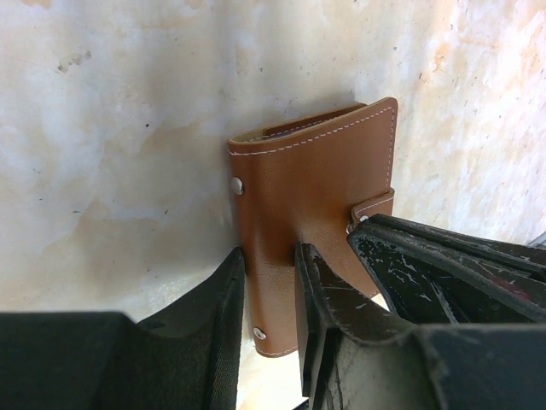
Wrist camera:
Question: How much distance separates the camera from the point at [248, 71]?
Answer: About 0.125 metres

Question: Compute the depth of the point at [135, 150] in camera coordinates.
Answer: About 0.110 metres

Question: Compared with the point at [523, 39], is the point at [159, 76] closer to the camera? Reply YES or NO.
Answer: YES

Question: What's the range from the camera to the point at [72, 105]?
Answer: About 0.096 metres

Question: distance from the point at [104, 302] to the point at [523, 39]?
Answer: About 0.298 metres

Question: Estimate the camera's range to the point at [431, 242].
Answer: About 0.135 metres

